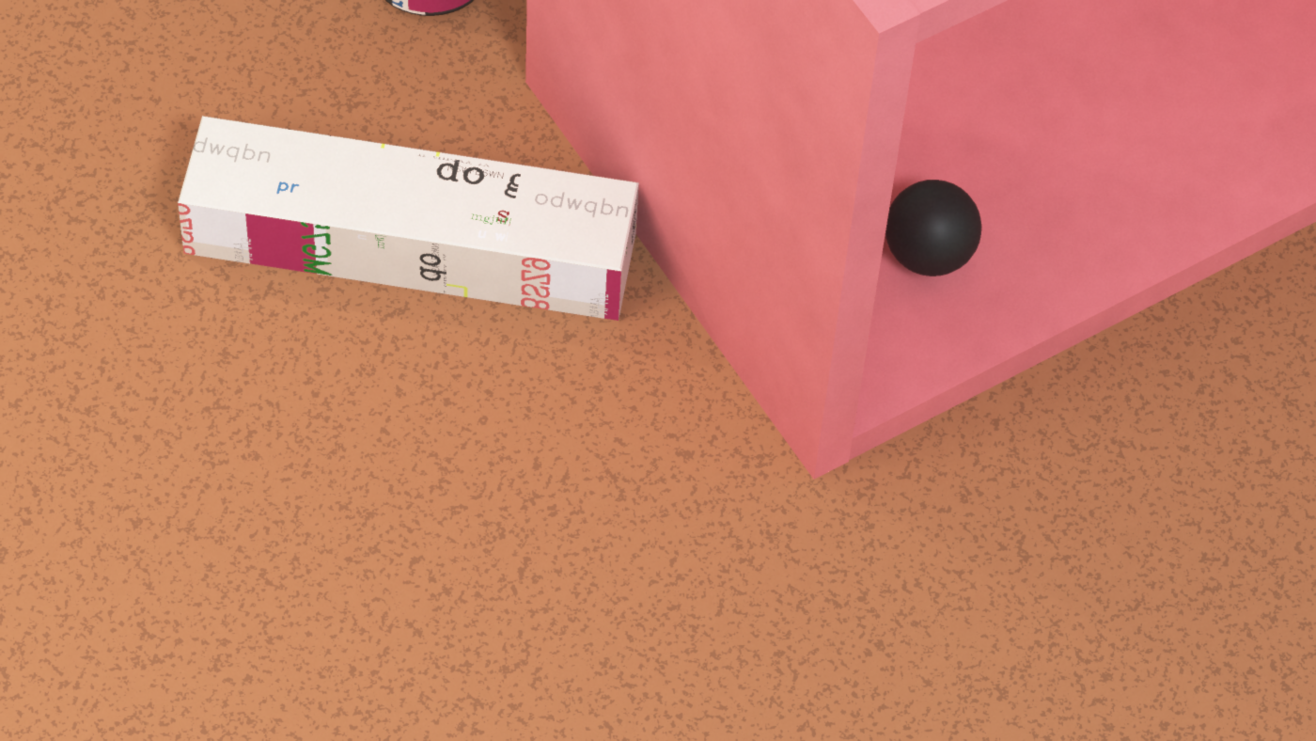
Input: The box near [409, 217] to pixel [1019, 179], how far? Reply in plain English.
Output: The estimated distance from pixel [1019, 179] to the box near [409, 217] is 0.26 m.
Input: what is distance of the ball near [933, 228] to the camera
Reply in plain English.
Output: The ball near [933, 228] appears at a camera distance of 1.52 m.
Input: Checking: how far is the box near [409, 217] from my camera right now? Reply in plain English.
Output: The distance from the camera to the box near [409, 217] is 1.53 m.
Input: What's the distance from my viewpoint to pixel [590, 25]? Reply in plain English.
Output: The scene depth at pixel [590, 25] is 1.51 m.
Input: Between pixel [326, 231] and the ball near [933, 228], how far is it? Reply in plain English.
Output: The ball near [933, 228] and pixel [326, 231] sit about 0.25 m from each other.
